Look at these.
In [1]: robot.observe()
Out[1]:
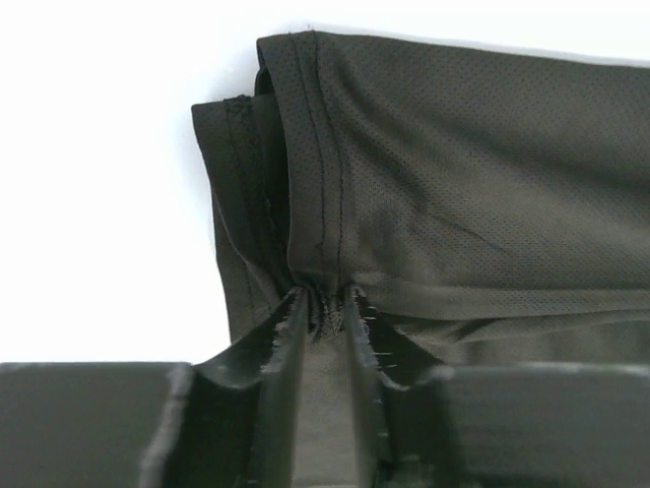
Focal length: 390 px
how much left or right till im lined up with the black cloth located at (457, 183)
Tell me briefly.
About 4.4 cm to the right.
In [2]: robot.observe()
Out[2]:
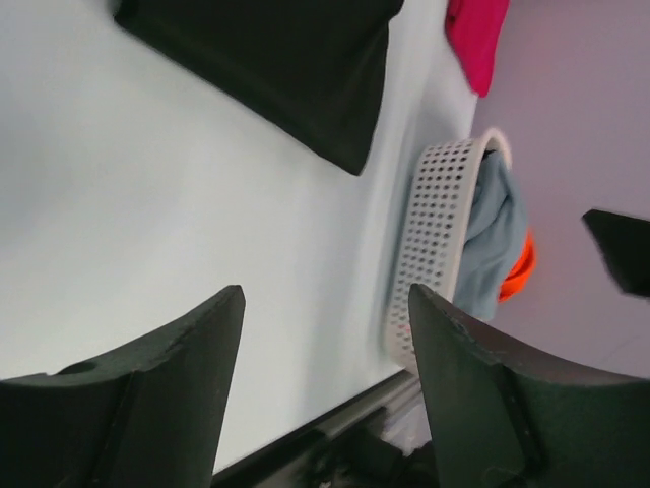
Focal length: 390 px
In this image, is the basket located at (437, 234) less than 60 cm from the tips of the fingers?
yes
